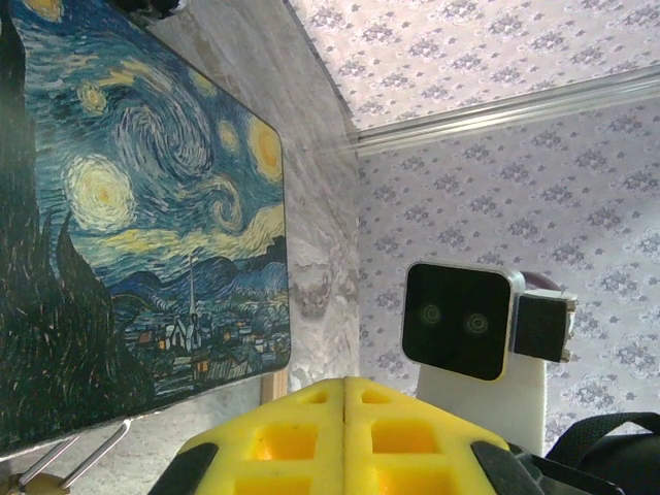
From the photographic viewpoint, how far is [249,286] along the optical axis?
9.82 inches

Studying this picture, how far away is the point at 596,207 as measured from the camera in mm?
682

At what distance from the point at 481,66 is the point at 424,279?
0.68 meters

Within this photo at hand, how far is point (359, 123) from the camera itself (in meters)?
0.85

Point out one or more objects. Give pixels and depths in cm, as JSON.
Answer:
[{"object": "tan wooden block", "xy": [273, 387], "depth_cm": 39.6}]

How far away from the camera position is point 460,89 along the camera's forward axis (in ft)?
2.47

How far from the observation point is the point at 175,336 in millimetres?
190

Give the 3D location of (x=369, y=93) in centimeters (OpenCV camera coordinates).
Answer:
(8.0, -29.2, 76.5)

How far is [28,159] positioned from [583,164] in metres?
0.81

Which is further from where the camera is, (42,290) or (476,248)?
(476,248)

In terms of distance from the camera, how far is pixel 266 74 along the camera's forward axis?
47.9 cm

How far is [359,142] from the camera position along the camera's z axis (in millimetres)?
857

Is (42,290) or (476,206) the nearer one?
(42,290)

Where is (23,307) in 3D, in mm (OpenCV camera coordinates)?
(-99, 20, 130)

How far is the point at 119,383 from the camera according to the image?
0.522 ft

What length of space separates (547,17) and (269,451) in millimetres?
748

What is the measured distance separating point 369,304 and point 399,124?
0.38 m

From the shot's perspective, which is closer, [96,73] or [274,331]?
[96,73]
